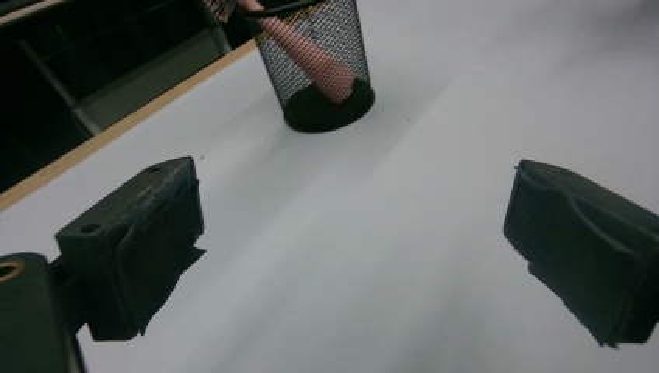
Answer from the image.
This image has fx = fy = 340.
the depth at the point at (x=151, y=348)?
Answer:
The camera is 17.3cm from the point at (x=151, y=348).
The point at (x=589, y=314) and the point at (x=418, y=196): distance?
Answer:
approx 13.6cm
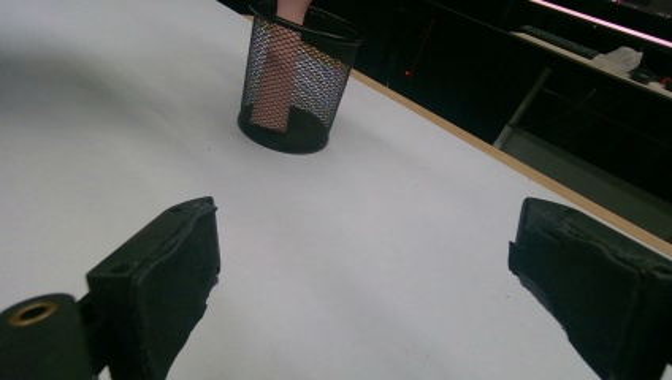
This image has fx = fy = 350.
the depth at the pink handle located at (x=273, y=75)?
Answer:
The camera is 25.9cm from the pink handle located at (x=273, y=75).
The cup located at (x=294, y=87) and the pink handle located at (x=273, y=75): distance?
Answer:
approx 1.8cm
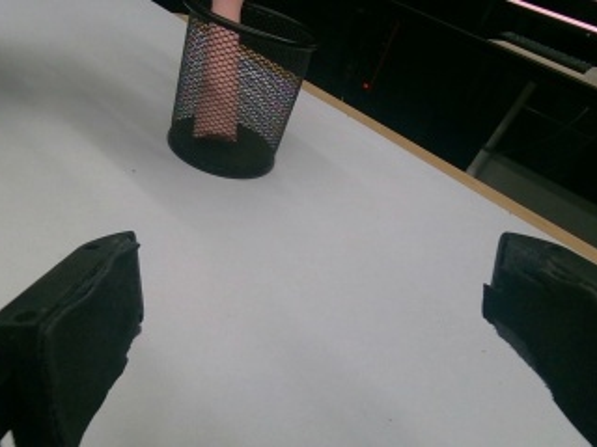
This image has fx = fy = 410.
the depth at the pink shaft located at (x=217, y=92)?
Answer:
The camera is 25.6cm from the pink shaft located at (x=217, y=92).
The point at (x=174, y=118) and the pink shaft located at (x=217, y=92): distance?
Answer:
approx 4.9cm
